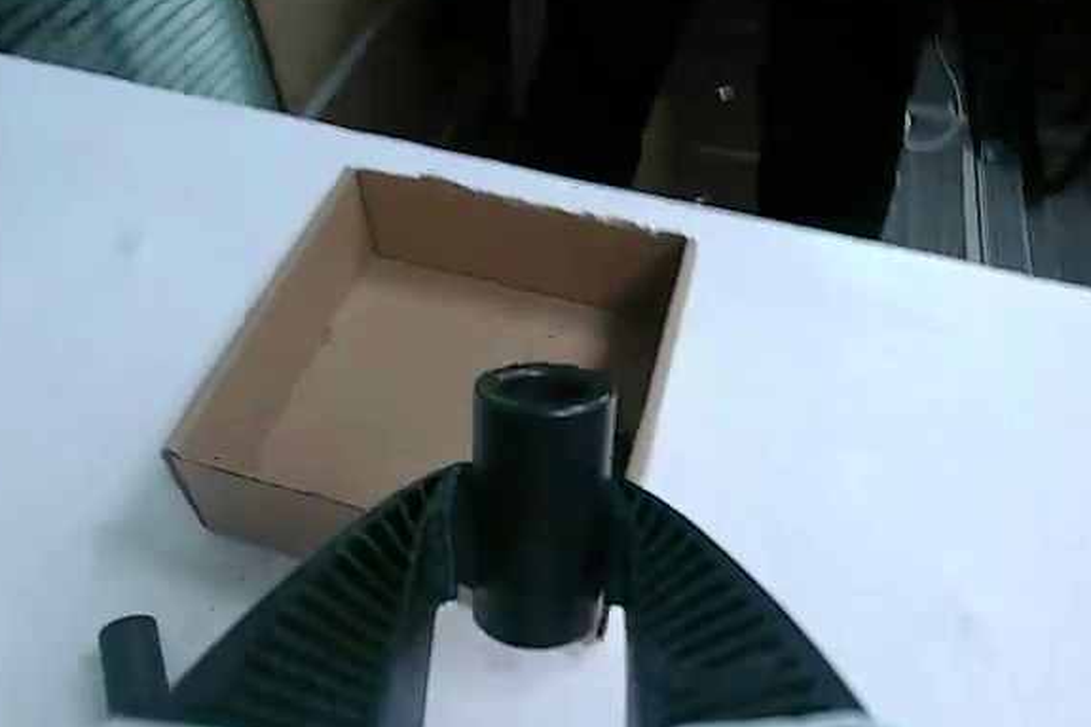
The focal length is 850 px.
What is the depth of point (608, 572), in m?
0.142
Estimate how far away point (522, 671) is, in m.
0.284
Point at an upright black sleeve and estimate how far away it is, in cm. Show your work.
Position in the image: (543, 503)
Opposite edges: (529, 648), (550, 364)
Span in the image = sqrt((550 - 529)^2 + (648 - 364)^2) = 285 px
Actual span ≈ 4.7 cm
Distance = focal length * actual span / span in the image = 850 * 4.7 / 285 = 14.0 cm
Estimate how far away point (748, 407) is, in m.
0.353
